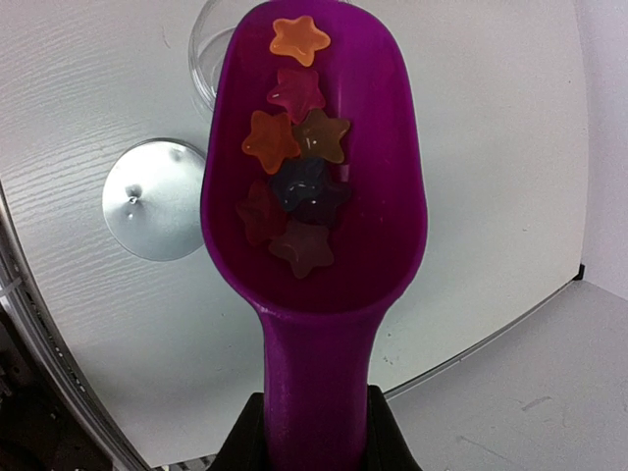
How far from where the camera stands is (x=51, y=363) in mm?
217

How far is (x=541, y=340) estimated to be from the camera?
397 millimetres

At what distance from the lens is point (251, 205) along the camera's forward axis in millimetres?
92

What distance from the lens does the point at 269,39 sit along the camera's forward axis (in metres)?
0.100

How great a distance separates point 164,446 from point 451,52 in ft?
1.591

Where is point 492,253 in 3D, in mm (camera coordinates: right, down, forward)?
(217, 20, 355)

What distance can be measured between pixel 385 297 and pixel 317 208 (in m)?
0.038

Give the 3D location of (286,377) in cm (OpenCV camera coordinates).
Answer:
(-0.4, 2.9, 6.4)

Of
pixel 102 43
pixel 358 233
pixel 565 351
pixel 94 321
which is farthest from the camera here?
pixel 565 351

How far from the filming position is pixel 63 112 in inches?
7.13

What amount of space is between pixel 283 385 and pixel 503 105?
368 millimetres

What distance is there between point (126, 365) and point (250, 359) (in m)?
0.111

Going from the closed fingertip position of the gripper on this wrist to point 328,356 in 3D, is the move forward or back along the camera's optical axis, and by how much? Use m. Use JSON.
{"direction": "back", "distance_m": 0.028}

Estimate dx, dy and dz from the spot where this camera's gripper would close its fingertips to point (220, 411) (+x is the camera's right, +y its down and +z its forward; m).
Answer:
(-0.083, 0.118, 0.196)

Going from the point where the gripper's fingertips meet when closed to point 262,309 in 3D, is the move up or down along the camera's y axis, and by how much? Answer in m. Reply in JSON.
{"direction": "up", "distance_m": 0.038}

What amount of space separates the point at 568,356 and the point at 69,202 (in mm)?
589

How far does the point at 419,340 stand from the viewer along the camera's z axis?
35.1 centimetres

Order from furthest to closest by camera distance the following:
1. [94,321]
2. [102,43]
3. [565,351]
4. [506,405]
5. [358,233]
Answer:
[565,351] > [506,405] > [94,321] > [102,43] > [358,233]

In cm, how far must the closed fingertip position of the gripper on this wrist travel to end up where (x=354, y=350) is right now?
4.1

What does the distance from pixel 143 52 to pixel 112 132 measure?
60 millimetres

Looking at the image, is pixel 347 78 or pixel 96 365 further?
pixel 96 365

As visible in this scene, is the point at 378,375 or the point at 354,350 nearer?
the point at 354,350

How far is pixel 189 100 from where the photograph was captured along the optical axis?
0.211m

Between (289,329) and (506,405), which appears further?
(506,405)

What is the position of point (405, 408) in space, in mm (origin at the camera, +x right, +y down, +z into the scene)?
(121, 211, 364)

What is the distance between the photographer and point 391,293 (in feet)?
0.229

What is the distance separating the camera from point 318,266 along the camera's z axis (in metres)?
0.093
